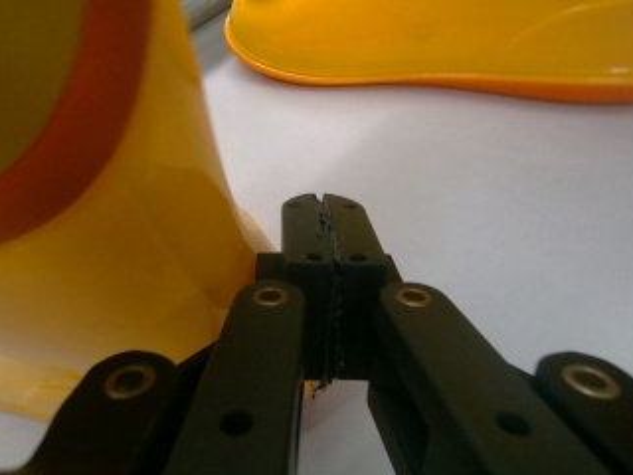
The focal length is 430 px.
does point <262, 28> exceed 20 centimeters in distance from the camera
=> Yes
Camera distance of point <323, 109>, in centimetres? Reply in plain English.
=> I'd say 21.2 centimeters.
Tell me: point <521, 125> or point <337, 367>, which is nearer the camera? Reply in plain English.
=> Point <337, 367>.
